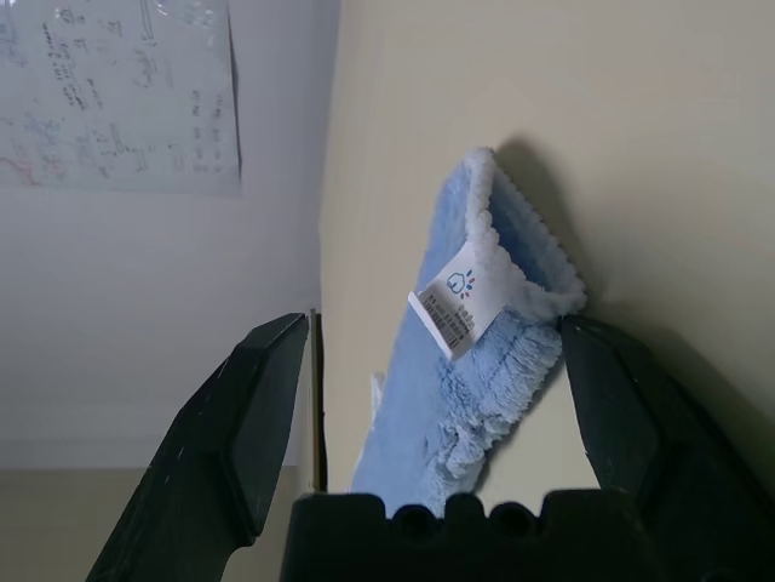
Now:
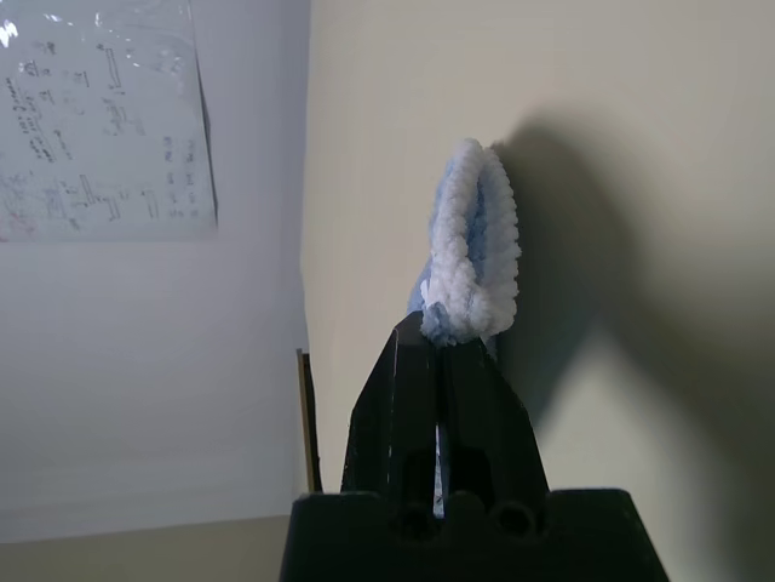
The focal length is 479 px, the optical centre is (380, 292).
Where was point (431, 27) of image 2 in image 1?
[447, 28]
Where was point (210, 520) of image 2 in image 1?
hidden
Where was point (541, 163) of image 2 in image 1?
[520, 181]
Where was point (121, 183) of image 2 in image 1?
[149, 135]
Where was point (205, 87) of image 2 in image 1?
[235, 44]
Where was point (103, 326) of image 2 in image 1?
[127, 273]
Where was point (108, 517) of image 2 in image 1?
[125, 451]
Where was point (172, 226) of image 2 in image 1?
[197, 180]
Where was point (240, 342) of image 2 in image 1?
[256, 298]
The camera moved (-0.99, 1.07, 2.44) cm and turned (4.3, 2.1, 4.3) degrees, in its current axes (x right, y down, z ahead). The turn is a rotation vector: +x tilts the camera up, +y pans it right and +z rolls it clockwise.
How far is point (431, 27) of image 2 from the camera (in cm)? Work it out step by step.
Same point in image 1: (447, 28)
Lens distortion: small
Without the rotation = (447, 28) rotated by (-4.3, -2.1, -4.3) degrees = (409, 71)
Disparity in y = 71 − 27 = 44 px
Pixels from centre = 71 − 292 = -221 px
Depth = (focal length × move down − pixels from centre × move ahead) / disparity = (479 × 1.07 − (-221) × 2.44) / 44 = (512.53 − (-539.24)) / 44 = 1051.77 / 44 = 23.9 cm
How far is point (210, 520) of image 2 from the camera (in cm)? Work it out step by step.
Same point in image 1: hidden, so can't triangulate
Depth ≈ 200.1 cm
